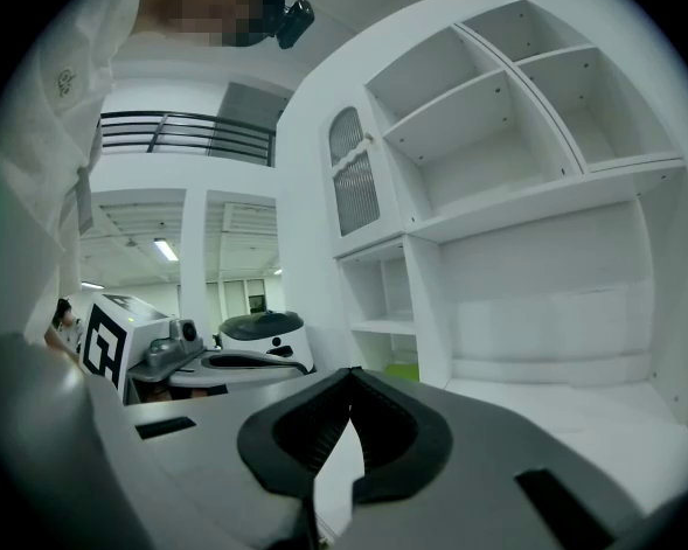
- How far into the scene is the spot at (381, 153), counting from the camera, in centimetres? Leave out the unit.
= 44
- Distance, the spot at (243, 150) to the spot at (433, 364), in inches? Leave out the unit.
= 116
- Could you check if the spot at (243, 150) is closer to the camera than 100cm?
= No.
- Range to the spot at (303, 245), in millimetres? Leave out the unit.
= 1354
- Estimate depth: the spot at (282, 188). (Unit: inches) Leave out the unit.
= 68
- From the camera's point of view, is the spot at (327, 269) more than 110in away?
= No.
